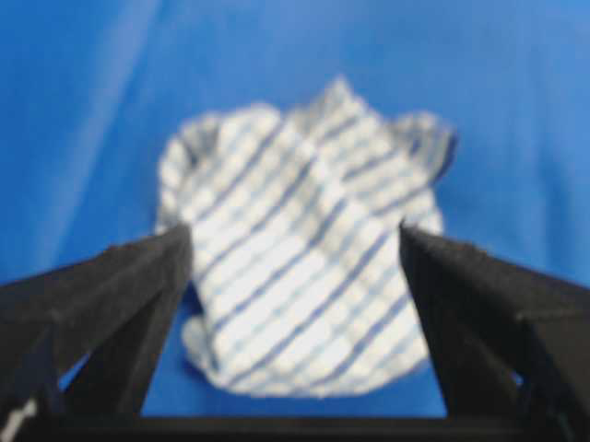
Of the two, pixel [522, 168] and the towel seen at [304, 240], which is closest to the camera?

The towel seen at [304, 240] is closer to the camera.

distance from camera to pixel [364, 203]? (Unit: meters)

Roughly 0.306 m from the viewpoint.

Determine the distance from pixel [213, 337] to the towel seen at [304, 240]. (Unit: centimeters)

It's about 7.0 cm.

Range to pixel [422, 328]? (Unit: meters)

I'd estimate 0.144 m.

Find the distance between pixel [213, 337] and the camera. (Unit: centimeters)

28.0 cm or so.

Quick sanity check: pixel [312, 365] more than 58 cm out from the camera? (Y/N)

N

